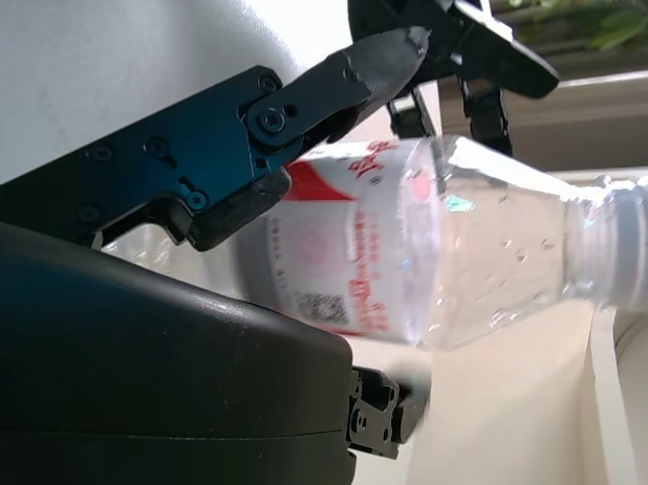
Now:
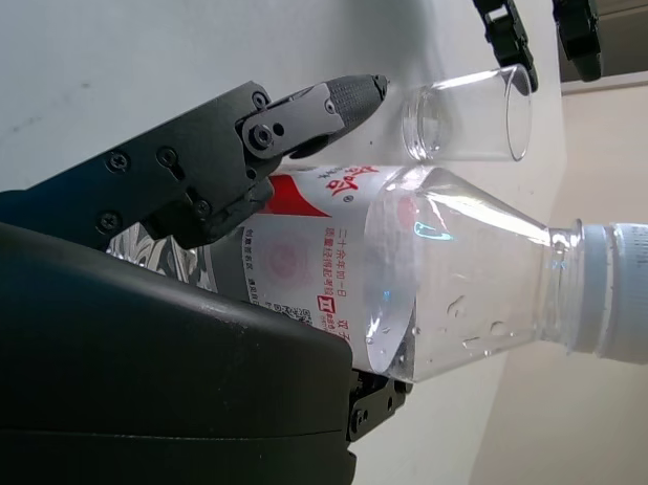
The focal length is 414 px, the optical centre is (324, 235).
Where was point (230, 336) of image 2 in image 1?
on the gripper
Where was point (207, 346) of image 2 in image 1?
on the gripper
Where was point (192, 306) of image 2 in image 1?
on the gripper
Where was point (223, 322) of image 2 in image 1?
on the gripper
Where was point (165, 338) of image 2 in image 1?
on the gripper
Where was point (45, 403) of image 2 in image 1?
on the gripper
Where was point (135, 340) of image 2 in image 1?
on the gripper
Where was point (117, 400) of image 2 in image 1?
on the gripper
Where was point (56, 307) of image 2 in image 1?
on the gripper
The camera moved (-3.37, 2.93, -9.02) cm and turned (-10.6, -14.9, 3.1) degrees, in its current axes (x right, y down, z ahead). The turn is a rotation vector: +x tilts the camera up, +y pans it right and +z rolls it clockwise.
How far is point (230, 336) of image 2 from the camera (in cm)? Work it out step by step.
Match in image 1: it moves with the camera, so can't triangulate
Depth ≈ 6.4 cm
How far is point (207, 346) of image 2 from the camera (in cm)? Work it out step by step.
Match in image 1: it moves with the camera, so can't triangulate
Depth ≈ 6.1 cm
